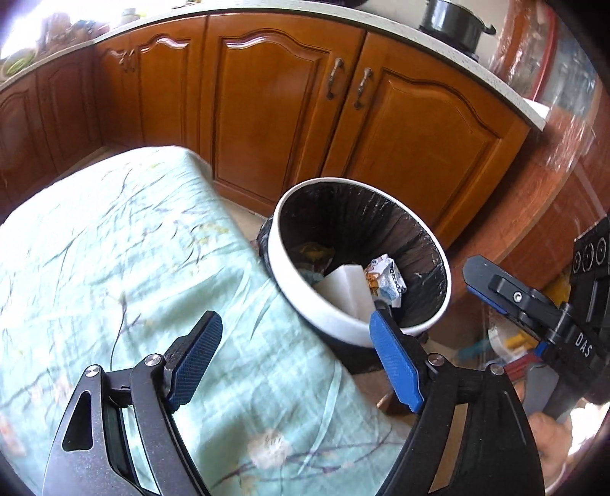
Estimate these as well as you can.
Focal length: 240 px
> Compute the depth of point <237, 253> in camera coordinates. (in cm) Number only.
20.8
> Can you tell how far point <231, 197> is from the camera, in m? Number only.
0.859
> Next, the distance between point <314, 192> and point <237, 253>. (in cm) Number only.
11.8
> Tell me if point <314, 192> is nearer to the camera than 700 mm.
Yes.
